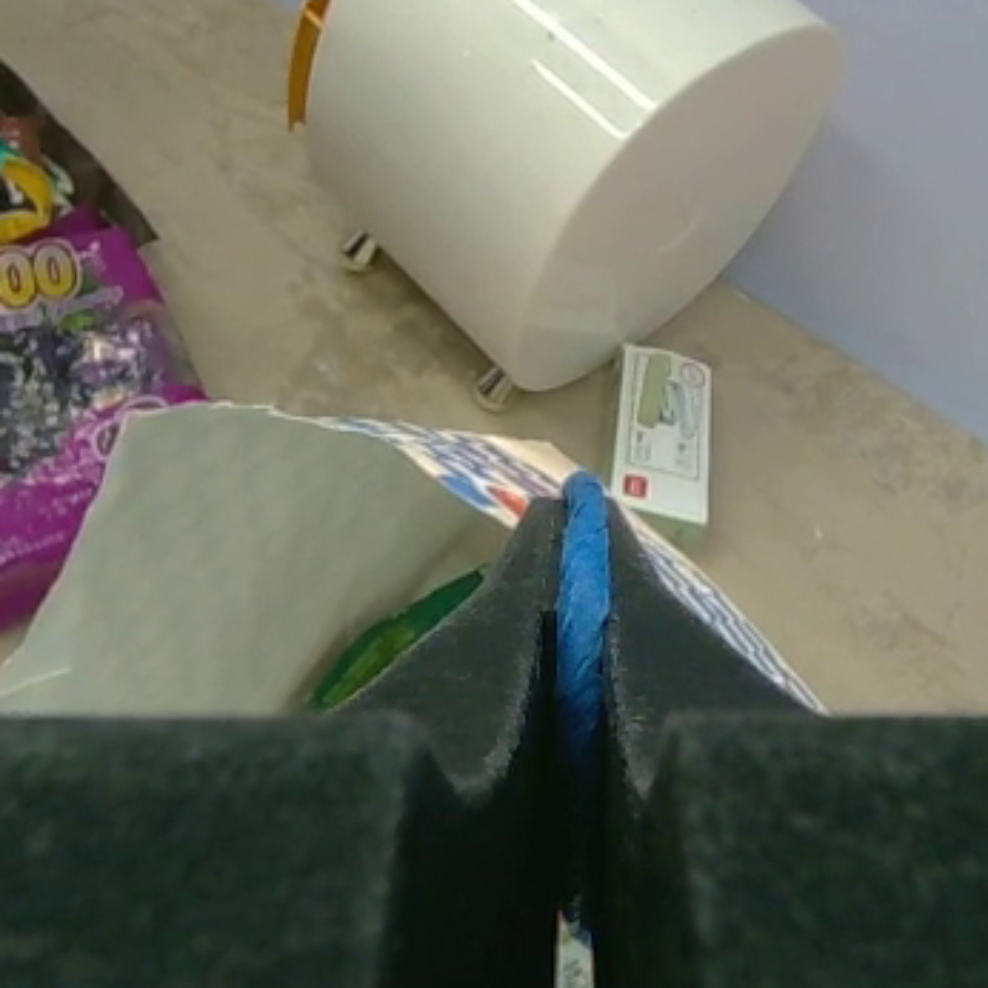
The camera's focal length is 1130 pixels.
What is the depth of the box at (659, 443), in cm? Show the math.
True size ≈ 5.4 cm
Endpoints: (616, 441), (710, 446)
Apparent size = sqrt((710 - 616)^2 + (446 - 441)^2) = 94 px
Depth = focal length * true size / apparent size = 1130 * 5.4 / 94 = 64.9 cm
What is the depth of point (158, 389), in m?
0.513
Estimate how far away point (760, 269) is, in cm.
76.1
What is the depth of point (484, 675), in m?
0.087
